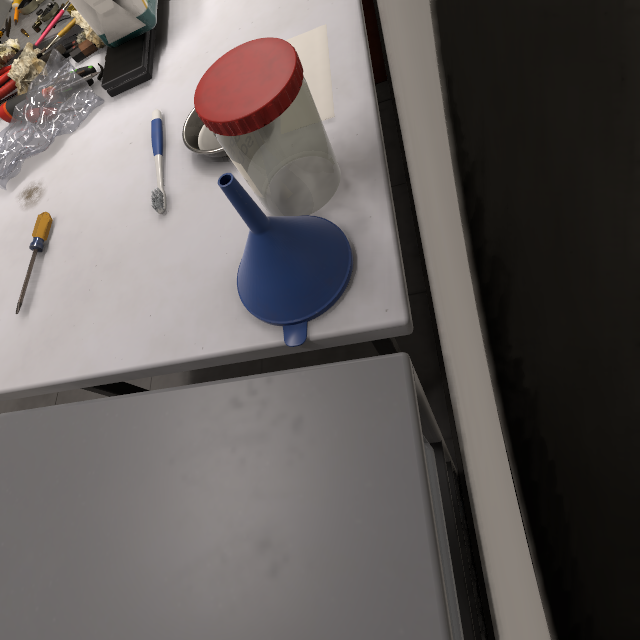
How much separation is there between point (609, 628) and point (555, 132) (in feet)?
1.428

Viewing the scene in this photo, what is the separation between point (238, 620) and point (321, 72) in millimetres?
525

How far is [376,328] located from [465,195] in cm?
60.0

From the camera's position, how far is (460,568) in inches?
12.49

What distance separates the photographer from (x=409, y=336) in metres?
1.096

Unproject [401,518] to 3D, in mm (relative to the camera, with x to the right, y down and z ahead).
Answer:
(30, 72, 147)

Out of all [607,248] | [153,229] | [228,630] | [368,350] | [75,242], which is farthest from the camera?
[368,350]

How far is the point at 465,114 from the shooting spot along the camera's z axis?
2.089 feet

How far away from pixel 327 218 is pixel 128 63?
45.7 cm

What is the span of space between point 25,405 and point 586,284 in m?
1.755

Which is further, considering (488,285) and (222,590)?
(488,285)

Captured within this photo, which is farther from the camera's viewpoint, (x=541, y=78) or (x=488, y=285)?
(x=488, y=285)

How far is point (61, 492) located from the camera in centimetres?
19.9

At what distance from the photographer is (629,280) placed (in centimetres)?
21.5

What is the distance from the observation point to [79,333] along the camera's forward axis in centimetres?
44.2

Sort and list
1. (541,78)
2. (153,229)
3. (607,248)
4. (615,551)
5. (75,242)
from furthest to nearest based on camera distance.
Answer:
(75,242)
(153,229)
(615,551)
(541,78)
(607,248)

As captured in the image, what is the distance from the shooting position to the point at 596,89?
213 mm

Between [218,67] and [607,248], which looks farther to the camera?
[218,67]

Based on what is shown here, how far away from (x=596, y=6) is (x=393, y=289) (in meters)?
0.205

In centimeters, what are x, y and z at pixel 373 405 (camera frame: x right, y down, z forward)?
(2.2, 3.5, 16.6)

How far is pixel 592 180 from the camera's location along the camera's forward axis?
0.237 meters

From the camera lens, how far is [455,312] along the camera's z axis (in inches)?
1.48

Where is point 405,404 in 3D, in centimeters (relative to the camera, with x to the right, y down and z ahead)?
(3.4, 3.4, 16.2)
